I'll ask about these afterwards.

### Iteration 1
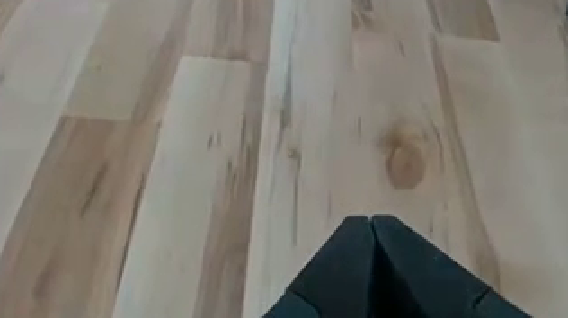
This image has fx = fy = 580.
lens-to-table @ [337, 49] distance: 30.9cm.
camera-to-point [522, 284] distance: 22.4cm.
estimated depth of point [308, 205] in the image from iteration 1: 24.0cm.

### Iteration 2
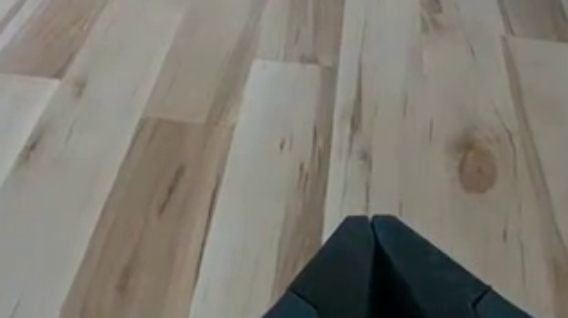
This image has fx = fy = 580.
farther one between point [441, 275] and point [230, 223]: Point [230, 223].

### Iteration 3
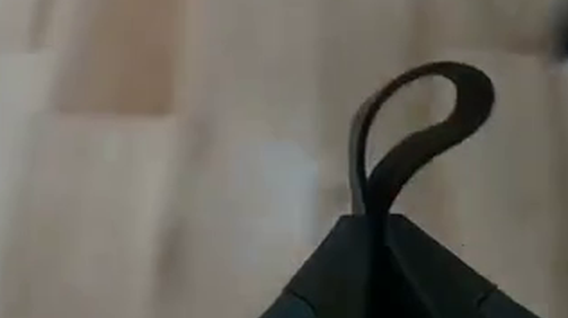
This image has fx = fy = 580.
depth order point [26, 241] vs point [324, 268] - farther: Point [26, 241].
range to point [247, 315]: 16.5cm.
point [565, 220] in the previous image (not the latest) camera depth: 23.6cm.
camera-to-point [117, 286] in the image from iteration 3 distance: 16.8cm.
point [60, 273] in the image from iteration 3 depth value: 16.9cm.
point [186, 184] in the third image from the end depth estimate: 24.2cm.
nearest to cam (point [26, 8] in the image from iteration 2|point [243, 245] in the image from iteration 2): Point [243, 245] in the image from iteration 2.
